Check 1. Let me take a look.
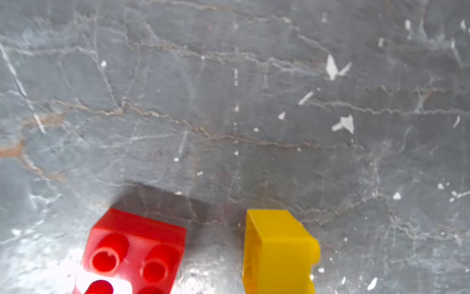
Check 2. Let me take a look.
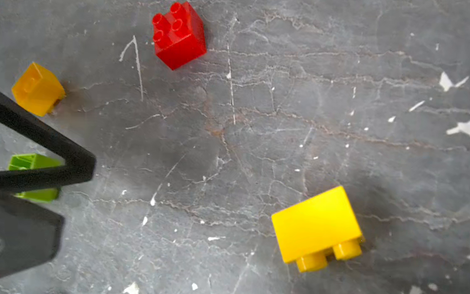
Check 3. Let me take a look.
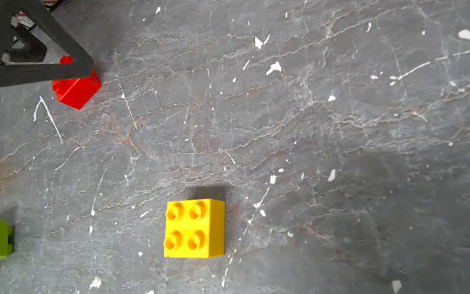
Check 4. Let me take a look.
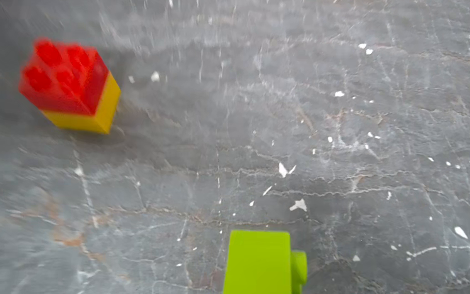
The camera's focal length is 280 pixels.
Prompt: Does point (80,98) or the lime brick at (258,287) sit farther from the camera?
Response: Point (80,98)

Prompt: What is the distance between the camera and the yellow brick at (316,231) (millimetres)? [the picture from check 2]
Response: 105 millimetres

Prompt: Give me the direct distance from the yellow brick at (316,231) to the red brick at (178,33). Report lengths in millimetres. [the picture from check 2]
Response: 156 millimetres

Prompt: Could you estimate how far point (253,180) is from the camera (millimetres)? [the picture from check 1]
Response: 121 millimetres

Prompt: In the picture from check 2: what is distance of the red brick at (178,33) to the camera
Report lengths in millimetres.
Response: 200 millimetres

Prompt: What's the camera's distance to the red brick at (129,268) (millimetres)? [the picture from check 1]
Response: 100 millimetres

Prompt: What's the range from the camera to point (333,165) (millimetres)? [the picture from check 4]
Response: 183 millimetres

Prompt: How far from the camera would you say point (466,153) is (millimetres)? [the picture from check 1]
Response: 134 millimetres

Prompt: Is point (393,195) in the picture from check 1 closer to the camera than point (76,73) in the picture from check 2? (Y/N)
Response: Y

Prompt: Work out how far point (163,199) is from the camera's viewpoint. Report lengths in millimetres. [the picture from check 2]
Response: 186 millimetres

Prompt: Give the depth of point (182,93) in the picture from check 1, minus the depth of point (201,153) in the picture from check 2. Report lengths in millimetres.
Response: -70 millimetres

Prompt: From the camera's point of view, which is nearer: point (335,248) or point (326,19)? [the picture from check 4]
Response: Point (335,248)

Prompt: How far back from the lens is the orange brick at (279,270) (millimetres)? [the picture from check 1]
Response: 91 millimetres

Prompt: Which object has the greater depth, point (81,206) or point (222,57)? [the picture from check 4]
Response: Point (222,57)

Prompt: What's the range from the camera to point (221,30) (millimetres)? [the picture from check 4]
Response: 224 millimetres

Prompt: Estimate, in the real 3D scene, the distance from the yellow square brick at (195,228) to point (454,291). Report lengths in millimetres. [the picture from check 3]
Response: 138 millimetres

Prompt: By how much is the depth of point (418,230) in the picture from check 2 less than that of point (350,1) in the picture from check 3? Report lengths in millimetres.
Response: 67 millimetres

